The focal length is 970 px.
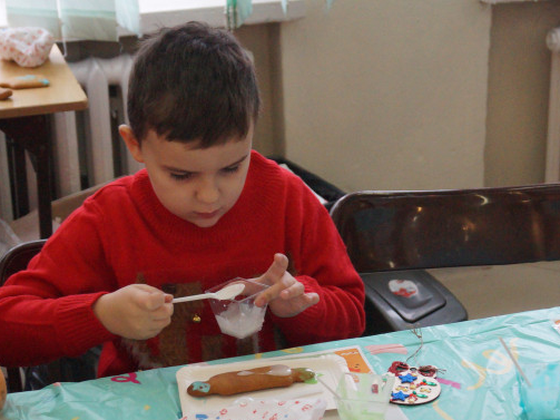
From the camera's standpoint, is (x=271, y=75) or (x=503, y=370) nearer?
(x=503, y=370)

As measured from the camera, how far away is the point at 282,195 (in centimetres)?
156

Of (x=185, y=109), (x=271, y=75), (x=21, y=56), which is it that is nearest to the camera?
(x=185, y=109)

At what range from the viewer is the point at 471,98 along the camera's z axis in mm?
2951

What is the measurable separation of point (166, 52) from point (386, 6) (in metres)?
1.49

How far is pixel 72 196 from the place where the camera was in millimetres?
2467

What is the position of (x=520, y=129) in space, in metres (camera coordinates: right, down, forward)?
(0.79, -0.26, 3.16)

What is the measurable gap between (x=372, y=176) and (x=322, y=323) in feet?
4.95

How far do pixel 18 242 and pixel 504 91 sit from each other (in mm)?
1551

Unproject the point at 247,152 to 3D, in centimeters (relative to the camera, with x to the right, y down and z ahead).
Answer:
(-5, -8, 142)

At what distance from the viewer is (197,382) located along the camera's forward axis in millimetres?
1238

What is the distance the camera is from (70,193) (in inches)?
106

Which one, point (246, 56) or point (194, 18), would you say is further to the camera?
point (194, 18)

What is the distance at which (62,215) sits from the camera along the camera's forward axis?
8.15 feet

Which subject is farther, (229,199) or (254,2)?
(254,2)

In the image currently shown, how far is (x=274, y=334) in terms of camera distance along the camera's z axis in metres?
1.61

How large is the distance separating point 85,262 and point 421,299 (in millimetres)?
979

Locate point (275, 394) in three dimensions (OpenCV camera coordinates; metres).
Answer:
(-0.01, 0.23, 1.23)

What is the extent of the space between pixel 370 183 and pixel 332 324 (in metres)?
1.49

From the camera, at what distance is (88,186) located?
278cm

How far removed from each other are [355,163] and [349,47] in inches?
13.7

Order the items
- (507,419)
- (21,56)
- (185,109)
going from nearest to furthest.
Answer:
1. (507,419)
2. (185,109)
3. (21,56)

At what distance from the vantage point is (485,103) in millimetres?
2988
